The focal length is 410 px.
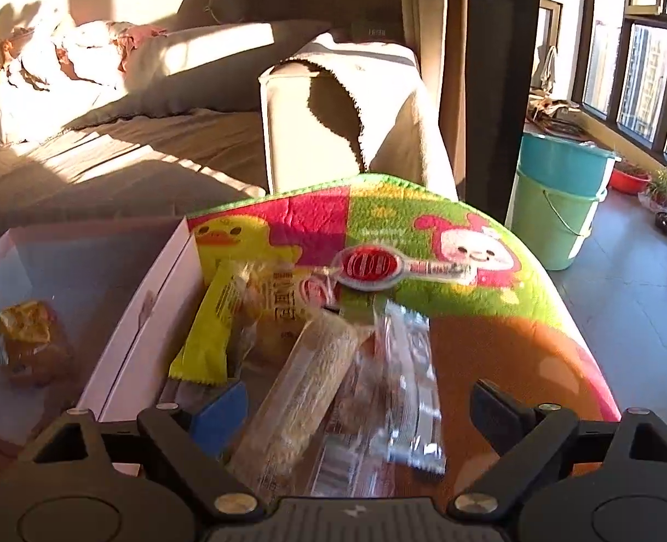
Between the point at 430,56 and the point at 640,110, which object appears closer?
the point at 430,56

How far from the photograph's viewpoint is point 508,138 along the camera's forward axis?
1095 millimetres

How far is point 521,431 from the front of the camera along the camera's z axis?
9.1 cm

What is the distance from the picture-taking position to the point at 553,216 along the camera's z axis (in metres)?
1.14

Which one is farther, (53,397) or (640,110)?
(640,110)

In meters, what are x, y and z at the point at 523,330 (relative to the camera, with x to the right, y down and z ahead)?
(0.138, 0.042, 0.272)

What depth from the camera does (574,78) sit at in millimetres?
2902

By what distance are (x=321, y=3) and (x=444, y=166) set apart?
35.53 inches

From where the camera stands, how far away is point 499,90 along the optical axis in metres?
1.00

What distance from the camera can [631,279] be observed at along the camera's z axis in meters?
1.23

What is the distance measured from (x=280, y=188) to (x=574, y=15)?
3.56 meters

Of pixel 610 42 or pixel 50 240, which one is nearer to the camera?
pixel 50 240

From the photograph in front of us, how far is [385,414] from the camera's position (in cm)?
20.3

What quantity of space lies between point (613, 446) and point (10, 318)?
0.35m

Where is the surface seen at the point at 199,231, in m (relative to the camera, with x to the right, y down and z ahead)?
(-0.136, -0.041, 0.400)

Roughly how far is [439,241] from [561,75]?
3.65m

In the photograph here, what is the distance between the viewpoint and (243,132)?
3.034ft

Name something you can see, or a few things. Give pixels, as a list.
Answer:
- long pale clear-wrapped biscuit roll (295, 399)
